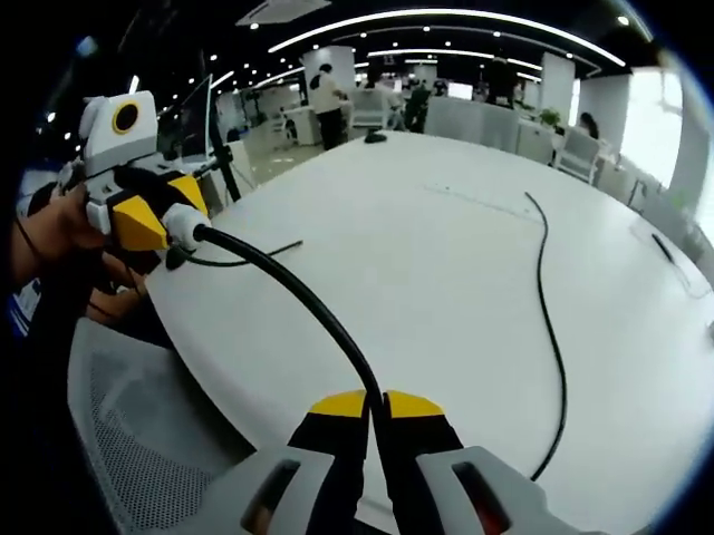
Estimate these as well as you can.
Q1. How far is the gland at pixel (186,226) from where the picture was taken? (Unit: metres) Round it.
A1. approximately 0.08 m

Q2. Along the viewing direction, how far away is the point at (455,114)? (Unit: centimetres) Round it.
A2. approximately 86 cm

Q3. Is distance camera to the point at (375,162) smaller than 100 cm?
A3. yes

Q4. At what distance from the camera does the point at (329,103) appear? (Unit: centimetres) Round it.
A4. approximately 270 cm

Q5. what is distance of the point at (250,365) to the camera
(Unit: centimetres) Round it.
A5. approximately 24 cm

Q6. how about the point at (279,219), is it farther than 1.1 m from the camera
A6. no

